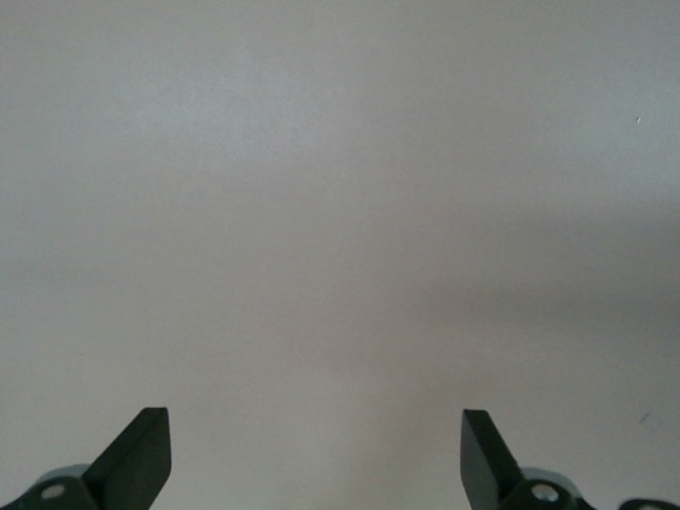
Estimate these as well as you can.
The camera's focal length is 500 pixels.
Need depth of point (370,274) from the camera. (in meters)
Looks like 0.635 m.
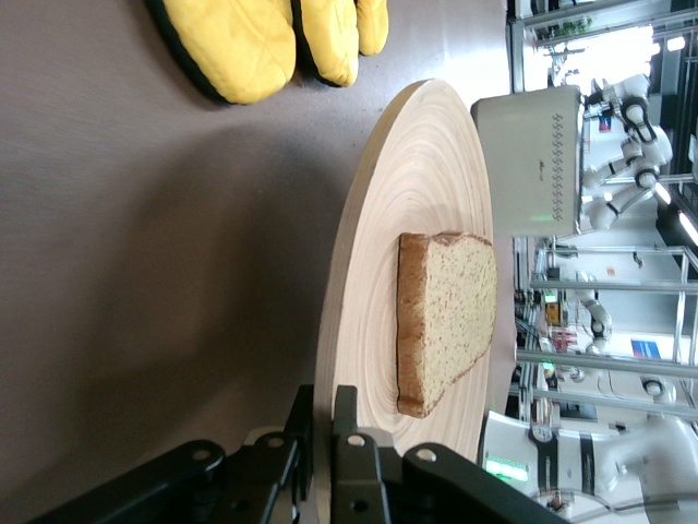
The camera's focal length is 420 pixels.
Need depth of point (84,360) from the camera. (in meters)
Looks like 0.149 m.
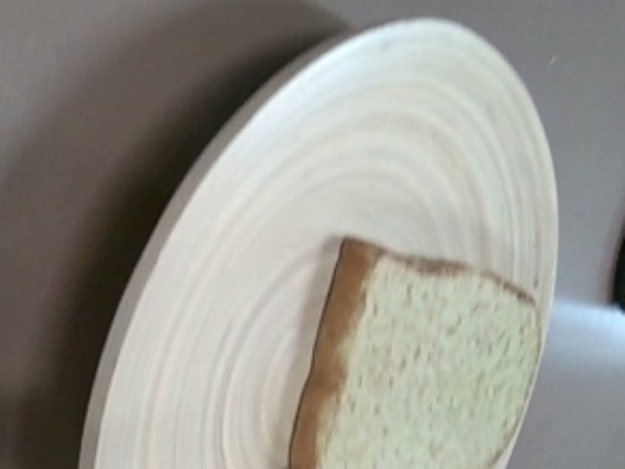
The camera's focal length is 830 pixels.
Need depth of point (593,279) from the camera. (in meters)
Looks like 0.640 m.
